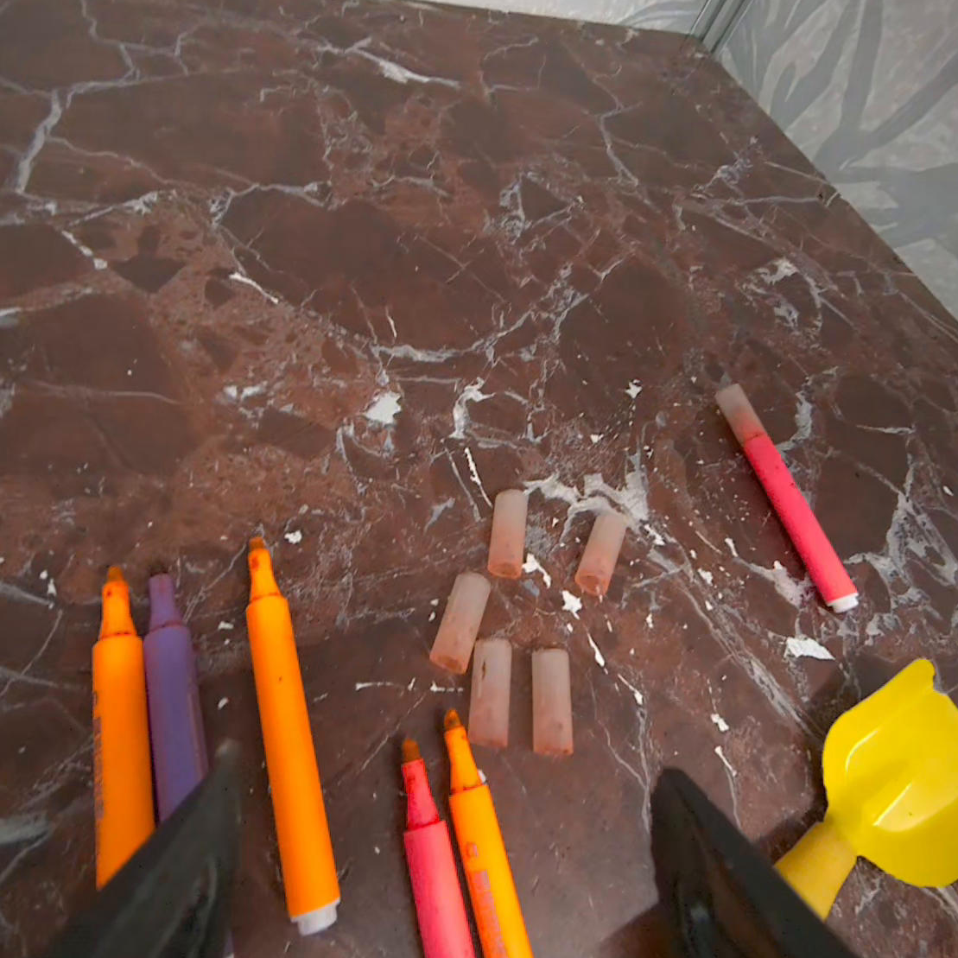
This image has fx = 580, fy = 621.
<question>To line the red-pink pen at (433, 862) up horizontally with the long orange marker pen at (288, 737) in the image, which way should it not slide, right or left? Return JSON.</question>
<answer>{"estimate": "right"}</answer>
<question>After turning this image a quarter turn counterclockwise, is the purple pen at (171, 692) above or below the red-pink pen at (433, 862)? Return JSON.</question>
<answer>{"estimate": "below"}</answer>
